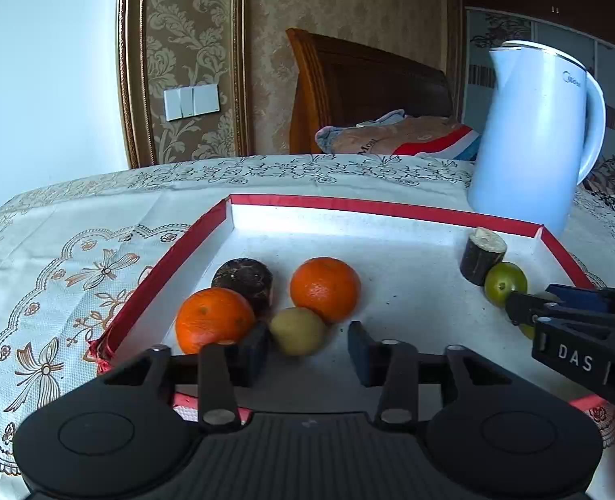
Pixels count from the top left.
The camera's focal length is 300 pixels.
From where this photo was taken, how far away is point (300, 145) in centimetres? 112.3
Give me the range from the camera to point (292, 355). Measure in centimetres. 15.3
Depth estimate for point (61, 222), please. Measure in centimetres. 31.4
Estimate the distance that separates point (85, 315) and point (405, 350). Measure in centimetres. 21.9
